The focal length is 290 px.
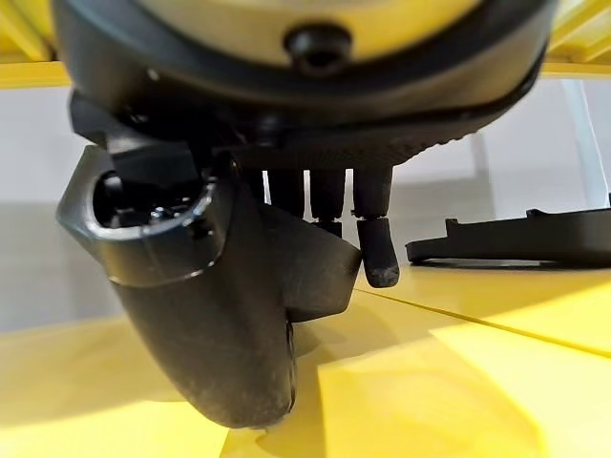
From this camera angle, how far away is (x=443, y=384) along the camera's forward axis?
4.11 inches

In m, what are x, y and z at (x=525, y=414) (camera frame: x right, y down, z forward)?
(0.065, 0.052, 0.085)

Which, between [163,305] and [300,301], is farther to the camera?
[300,301]

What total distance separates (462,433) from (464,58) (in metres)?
0.094

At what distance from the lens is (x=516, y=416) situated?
85 mm

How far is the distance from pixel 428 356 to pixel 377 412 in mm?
40

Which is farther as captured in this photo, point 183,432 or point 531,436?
point 183,432

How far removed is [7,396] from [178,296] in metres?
0.162

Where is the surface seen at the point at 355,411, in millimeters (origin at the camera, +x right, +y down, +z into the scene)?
(17, 58, 97)

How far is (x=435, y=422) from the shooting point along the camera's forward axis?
0.288 feet

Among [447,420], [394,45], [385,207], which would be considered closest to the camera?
[394,45]

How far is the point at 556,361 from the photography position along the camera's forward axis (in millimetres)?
108

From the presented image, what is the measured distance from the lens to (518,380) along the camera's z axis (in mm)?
101

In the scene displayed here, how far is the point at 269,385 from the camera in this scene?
7.8 cm

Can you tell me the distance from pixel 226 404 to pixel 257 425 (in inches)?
0.49

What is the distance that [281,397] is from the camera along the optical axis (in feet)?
0.268

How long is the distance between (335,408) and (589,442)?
0.226 ft

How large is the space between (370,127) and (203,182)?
0.117ft

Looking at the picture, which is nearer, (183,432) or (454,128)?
(454,128)

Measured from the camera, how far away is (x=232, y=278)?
6.5 cm

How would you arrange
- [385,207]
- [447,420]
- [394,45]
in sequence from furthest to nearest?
[385,207] > [447,420] > [394,45]

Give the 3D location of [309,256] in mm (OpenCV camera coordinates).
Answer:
(2, 6, 100)

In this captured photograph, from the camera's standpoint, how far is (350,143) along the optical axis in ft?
0.202
